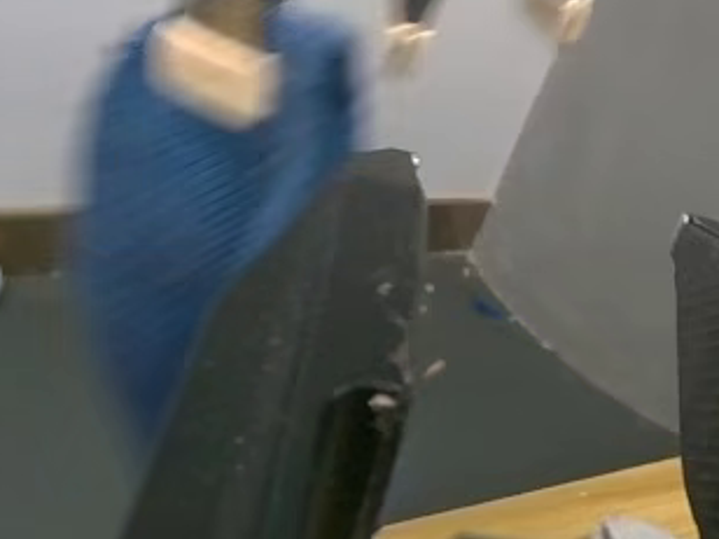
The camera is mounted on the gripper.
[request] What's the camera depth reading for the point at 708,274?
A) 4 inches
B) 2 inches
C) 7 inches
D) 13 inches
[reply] A
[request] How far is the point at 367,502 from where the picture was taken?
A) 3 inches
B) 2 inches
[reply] A
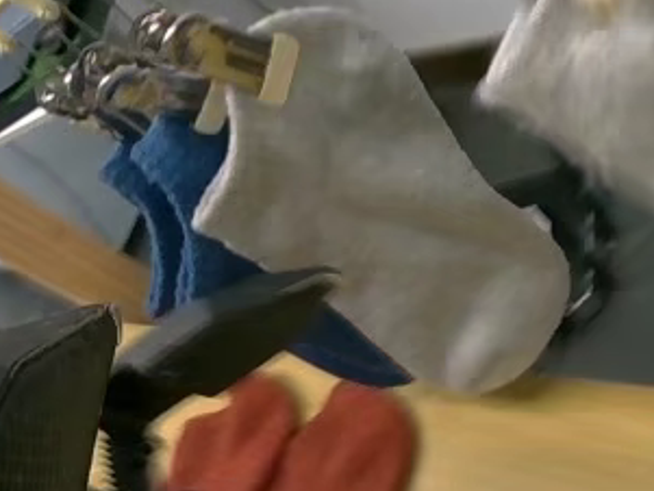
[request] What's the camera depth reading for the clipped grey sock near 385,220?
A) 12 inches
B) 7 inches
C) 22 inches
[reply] A
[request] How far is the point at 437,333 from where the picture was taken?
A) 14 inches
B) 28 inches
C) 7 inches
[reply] A
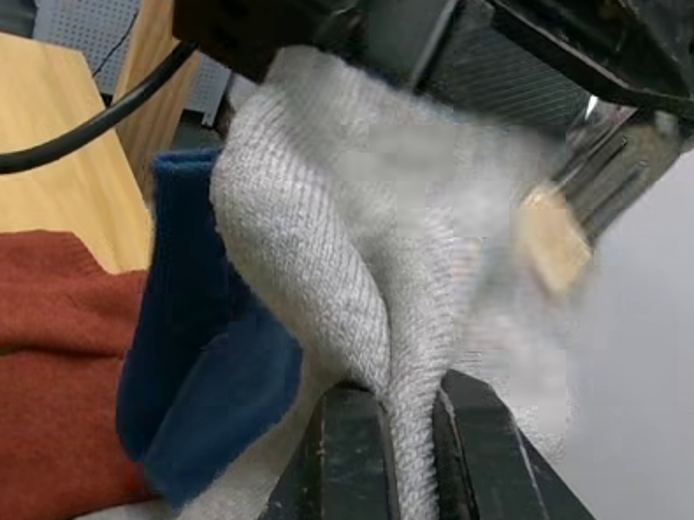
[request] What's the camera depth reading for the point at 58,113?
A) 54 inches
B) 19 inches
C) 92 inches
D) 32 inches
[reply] B
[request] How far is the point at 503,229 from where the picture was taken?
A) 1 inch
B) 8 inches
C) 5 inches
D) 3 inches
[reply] C
